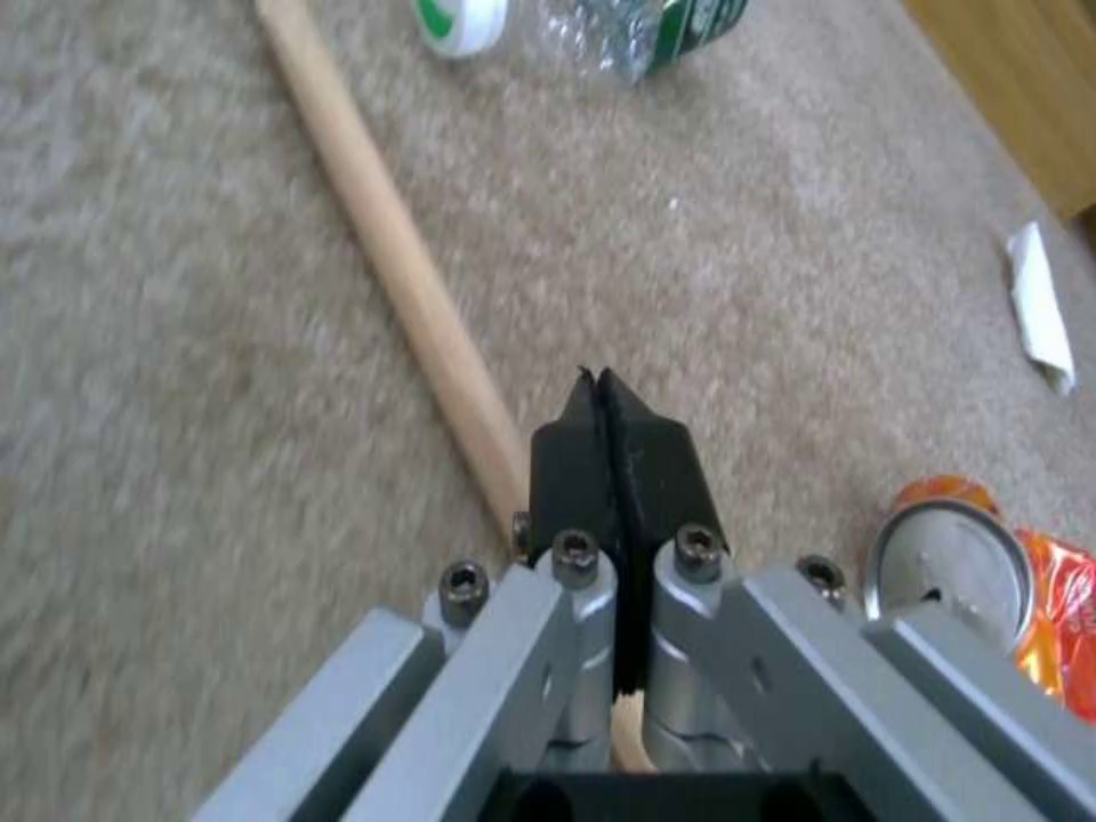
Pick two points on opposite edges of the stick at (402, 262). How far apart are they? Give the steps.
Physical size ≈ 1.6 cm
Opposite edges: (374, 276), (428, 250)
Apparent size = √((428 - 374)² + (276 - 250)²) = 60 px
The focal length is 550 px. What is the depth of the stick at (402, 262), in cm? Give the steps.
Distance from the camera = focal length · physical size / apparent size = 550 · 1.6 / 60 = 14.7 cm
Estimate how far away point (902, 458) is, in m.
0.277
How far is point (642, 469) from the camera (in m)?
0.109
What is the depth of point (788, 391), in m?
0.246
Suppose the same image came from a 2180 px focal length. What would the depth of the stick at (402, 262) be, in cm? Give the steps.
Distance from the camera = focal length · physical size / apparent size = 2180 · 1.6 / 60 = 58.1 cm
